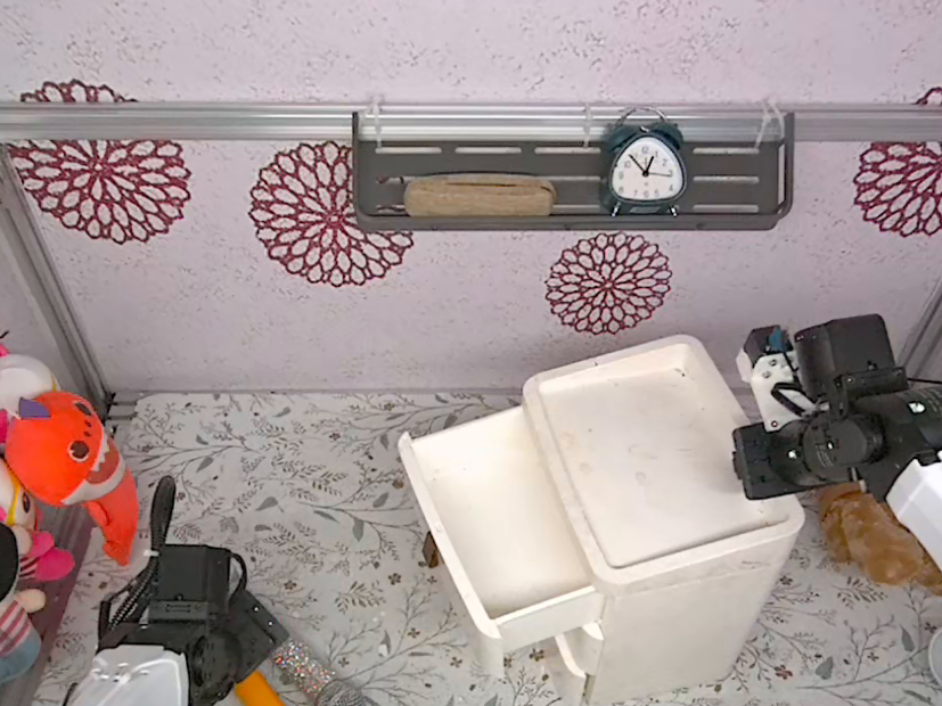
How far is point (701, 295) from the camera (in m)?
1.164
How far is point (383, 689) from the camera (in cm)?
94.7
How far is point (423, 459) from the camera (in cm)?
90.9
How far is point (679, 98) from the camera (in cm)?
94.5
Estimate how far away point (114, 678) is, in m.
0.583
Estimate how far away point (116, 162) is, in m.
0.996
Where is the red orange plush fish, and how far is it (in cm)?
(60, 452), 91.1 cm
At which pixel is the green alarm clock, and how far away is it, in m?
(646, 166), 0.915 m
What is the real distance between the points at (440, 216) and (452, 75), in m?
0.156
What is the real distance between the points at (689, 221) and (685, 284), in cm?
20.1
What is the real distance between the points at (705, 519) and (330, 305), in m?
0.615
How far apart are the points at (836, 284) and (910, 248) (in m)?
0.096
